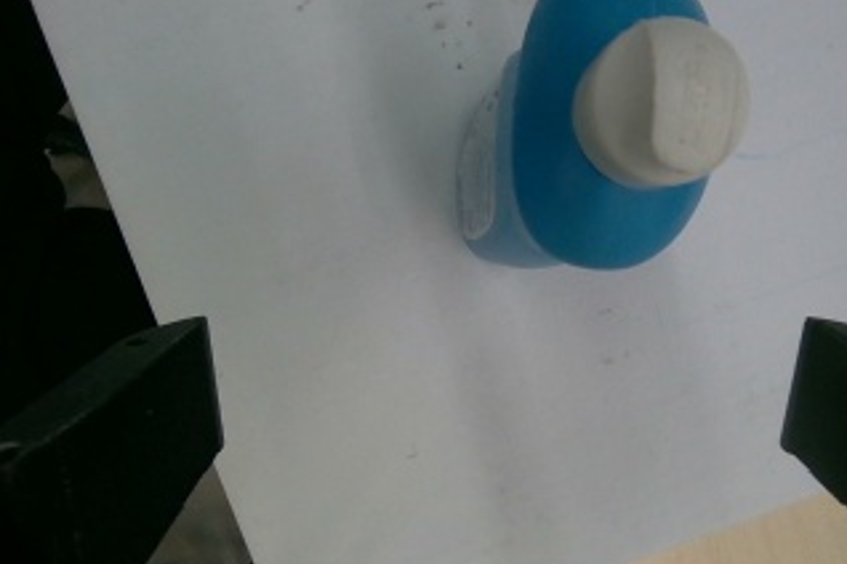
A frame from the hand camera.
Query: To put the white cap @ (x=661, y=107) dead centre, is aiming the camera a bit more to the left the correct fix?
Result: no
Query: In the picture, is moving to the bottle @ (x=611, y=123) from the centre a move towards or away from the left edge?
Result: away from
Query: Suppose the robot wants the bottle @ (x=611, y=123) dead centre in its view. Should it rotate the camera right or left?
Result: right
